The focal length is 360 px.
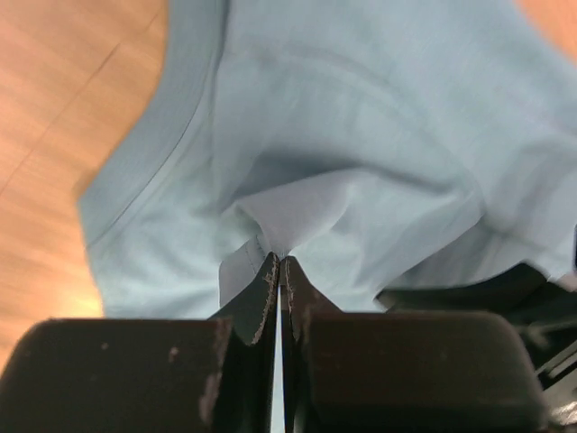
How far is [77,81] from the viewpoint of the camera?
16.0 cm

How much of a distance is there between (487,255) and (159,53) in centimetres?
30.5

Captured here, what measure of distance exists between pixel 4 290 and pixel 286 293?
17.9cm

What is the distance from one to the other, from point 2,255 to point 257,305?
0.553ft

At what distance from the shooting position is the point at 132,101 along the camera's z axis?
0.559ft

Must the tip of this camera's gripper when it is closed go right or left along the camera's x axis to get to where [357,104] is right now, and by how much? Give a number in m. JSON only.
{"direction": "right", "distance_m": 0.043}

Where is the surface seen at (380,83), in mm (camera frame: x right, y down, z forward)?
(53, -78, 203)

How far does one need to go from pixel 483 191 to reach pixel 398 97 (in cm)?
12.0

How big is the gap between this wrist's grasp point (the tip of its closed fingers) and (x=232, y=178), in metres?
0.073

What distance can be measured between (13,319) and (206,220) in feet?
0.402

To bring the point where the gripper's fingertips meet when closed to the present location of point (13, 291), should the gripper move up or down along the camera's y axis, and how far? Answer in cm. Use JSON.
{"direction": "down", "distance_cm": 2.2}

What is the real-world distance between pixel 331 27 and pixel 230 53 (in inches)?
2.10

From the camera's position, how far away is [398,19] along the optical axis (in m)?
0.190

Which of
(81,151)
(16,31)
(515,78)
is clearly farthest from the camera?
(515,78)

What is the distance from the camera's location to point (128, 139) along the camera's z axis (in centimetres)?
17.6

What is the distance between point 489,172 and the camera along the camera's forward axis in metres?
0.267

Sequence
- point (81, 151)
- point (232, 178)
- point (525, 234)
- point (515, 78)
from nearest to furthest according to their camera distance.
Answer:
point (81, 151) → point (232, 178) → point (515, 78) → point (525, 234)

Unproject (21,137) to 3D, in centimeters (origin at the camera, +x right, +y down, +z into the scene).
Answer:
(-12.4, -3.7, 16.2)

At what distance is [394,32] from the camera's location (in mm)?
193

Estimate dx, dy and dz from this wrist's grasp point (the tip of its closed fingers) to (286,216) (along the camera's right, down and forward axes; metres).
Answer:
(0.002, -0.019, 0.055)

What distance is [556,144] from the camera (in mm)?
276

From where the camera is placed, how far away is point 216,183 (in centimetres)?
20.0

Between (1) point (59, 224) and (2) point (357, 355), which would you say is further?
(1) point (59, 224)

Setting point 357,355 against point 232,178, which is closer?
point 357,355

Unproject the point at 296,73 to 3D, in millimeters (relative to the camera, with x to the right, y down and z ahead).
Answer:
(4, -75, 184)

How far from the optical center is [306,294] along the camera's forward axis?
0.099 metres

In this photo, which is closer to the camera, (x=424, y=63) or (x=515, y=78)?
(x=424, y=63)
